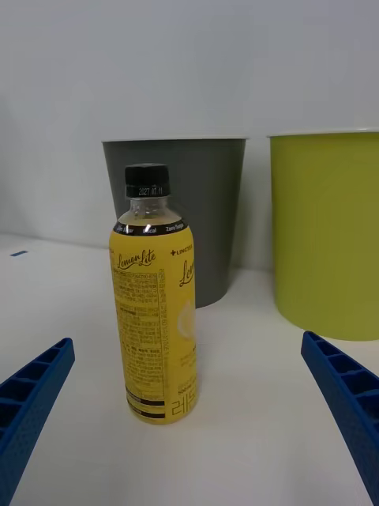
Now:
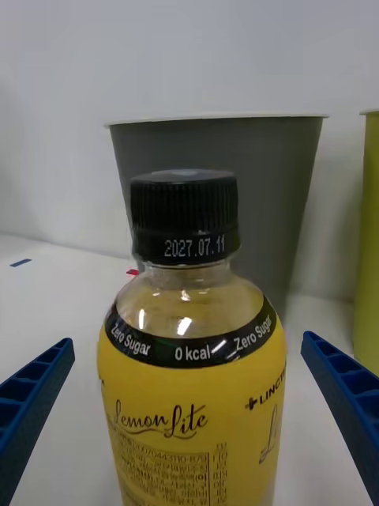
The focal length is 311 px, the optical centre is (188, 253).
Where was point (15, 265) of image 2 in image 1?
[14, 255]
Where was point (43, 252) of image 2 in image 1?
[37, 246]
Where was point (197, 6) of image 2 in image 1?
[166, 57]
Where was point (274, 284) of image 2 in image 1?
[217, 253]
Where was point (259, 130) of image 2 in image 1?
[199, 147]
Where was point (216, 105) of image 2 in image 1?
[181, 128]
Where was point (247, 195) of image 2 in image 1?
[194, 189]
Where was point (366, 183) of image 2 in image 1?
[272, 182]
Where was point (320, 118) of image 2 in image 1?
[244, 140]
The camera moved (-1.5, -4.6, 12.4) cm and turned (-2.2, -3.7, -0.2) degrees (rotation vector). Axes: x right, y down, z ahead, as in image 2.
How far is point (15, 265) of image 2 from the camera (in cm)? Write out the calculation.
In image 1: (14, 255)
Lens distortion: small
Corrected for the turn = (14, 255) rotated by (2.2, 3.7, 0.2) degrees = (39, 243)
Parallax in x = 39 − 15 = 24 px
Pixels from centre = 39 − 188 = -149 px
Depth = (focal length × move right − pixels from centre × move ahead) / parallax = (311 × (-1.5) − (-149) × 12.4) / 24 = (-466.5 − (-1847.6)) / 24 = 1381.1 / 24 = 57.5 cm
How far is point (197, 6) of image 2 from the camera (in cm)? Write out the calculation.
In image 1: (166, 57)
Lens distortion: small
Corrected for the turn = (166, 57) rotated by (2.2, 3.7, 0.2) degrees = (187, 40)
Parallax in y = 40 − 6 = 34 px
Pixels from centre = 40 − 253 = -213 px
Depth = (focal length × move down − pixels from centre × move ahead) / parallax = (311 × (-4.6) − (-213) × 12.4) / 34 = (-1430.6 − (-2641.2)) / 34 = 1210.6 / 34 = 35.6 cm
